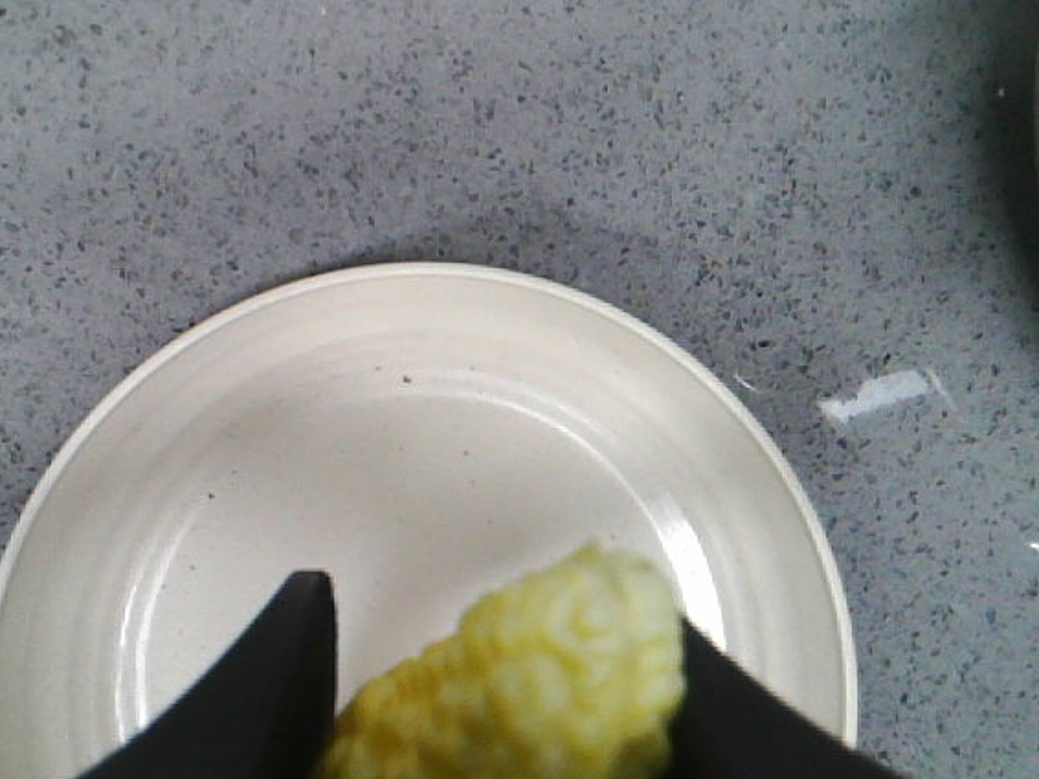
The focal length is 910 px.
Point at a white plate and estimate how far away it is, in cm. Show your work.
Pixel: (419, 430)
Endpoints: (2, 562), (797, 486)
Size in the image = √((797 - 2)² + (562 - 486)²) = 799 px
Real size ≈ 17.7 cm
Distance = focal length · real size / size in the image = 910 · 17.7 / 799 = 20.2 cm
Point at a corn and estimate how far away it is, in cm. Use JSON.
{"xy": [505, 756], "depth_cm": 8.5}
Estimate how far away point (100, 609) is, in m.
0.21
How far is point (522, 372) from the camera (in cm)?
21.7
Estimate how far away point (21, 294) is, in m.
0.22
